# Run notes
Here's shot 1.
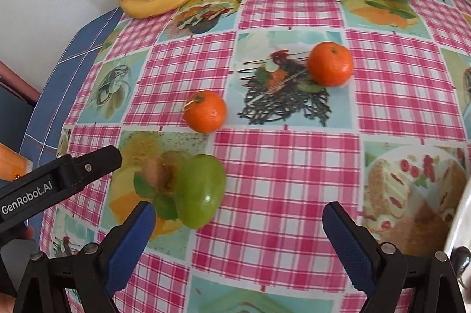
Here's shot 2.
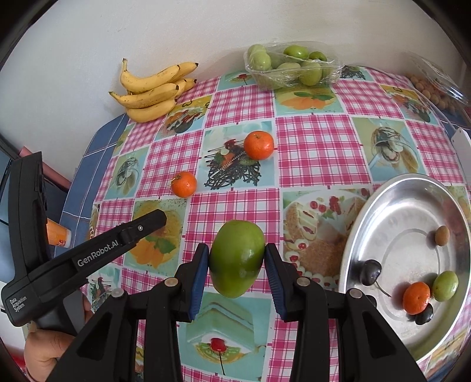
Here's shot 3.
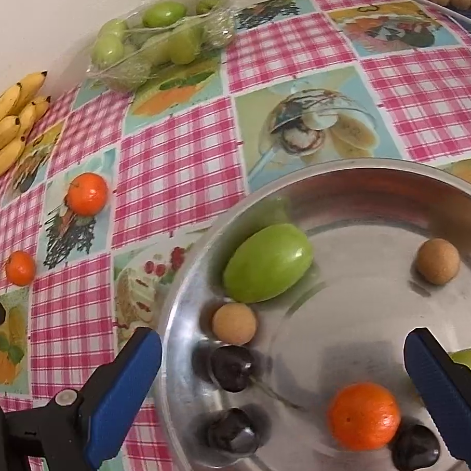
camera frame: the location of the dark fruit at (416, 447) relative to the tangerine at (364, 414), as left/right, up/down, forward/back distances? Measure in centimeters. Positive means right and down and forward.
(2.9, 2.3, -0.5)
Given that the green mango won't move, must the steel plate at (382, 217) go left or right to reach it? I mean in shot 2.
left
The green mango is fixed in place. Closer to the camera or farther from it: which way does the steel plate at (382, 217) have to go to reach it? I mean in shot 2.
closer
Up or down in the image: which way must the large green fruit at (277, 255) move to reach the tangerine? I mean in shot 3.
down
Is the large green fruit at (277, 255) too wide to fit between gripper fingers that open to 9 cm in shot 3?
No.
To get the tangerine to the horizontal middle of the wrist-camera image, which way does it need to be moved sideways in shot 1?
left
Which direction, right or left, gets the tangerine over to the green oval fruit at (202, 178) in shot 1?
left
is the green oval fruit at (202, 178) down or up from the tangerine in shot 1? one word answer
down
